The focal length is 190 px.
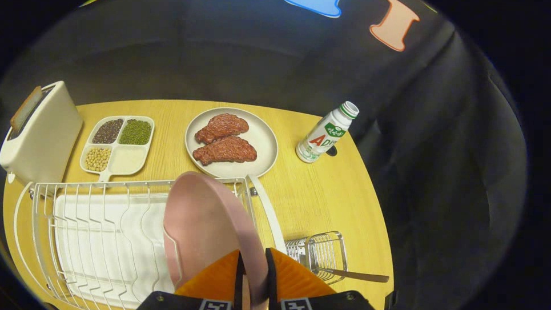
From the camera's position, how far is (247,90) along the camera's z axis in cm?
52.4

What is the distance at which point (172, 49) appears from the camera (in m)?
0.339

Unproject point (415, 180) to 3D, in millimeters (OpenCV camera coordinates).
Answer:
(605, 94, 626)

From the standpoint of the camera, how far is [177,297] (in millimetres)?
51

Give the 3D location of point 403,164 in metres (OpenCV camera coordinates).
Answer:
(0.572, 0.024, 0.693)

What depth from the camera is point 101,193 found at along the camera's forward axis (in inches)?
8.76

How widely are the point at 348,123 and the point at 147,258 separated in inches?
18.51

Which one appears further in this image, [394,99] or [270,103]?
[394,99]

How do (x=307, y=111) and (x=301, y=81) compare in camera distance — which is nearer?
(x=301, y=81)

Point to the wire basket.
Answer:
(322, 250)

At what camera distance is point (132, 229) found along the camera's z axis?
216mm

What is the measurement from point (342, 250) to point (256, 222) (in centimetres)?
16.8

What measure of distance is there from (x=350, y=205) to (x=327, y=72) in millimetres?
444

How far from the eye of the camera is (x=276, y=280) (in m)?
0.082

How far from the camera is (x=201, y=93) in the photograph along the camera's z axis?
0.489 m

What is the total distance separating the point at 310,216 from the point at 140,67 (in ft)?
1.965

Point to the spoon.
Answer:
(359,276)

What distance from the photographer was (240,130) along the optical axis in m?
0.436

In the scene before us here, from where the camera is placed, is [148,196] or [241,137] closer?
[148,196]
